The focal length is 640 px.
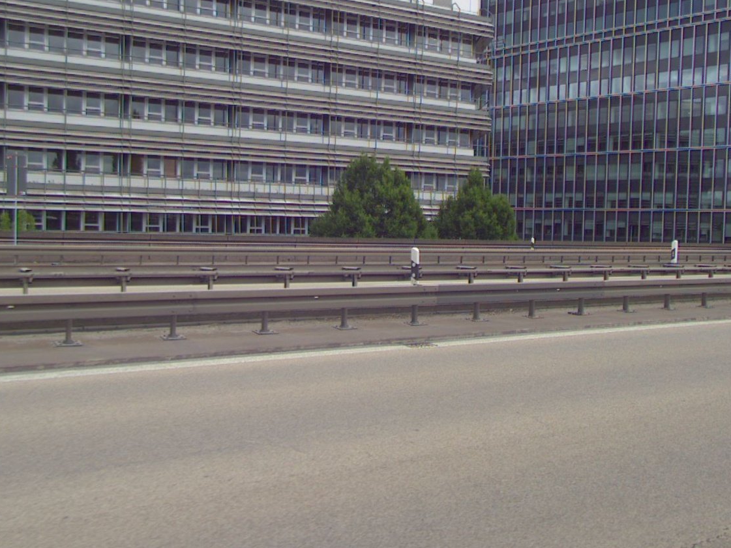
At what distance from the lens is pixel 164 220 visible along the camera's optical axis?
162 feet

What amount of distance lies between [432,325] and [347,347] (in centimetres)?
195

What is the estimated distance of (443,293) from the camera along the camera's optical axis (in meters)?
10.5

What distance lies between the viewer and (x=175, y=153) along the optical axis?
49368 millimetres

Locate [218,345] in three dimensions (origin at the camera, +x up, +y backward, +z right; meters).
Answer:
(-0.86, -8.05, -1.85)

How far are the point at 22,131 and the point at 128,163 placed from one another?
773cm

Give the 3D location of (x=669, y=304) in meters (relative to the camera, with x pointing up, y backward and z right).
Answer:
(-0.59, -13.90, 6.29)

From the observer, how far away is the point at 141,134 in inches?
1836

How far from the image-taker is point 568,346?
9001 mm

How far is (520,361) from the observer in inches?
312

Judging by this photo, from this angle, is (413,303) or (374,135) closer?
(413,303)

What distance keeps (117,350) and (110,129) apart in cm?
4289

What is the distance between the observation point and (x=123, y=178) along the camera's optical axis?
156 feet

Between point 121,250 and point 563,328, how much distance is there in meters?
17.1

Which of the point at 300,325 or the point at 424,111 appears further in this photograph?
the point at 424,111

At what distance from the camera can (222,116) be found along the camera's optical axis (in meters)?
50.9

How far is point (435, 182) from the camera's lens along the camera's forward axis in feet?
210

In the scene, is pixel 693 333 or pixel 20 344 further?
pixel 693 333

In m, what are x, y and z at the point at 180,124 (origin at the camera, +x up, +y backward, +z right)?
(11.32, -49.26, -14.60)

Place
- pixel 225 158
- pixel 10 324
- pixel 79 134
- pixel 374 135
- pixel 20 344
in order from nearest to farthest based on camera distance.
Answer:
1. pixel 20 344
2. pixel 10 324
3. pixel 79 134
4. pixel 225 158
5. pixel 374 135

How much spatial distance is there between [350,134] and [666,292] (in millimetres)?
43573

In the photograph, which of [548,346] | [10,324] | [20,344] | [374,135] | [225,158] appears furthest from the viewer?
[374,135]

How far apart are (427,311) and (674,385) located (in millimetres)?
5044
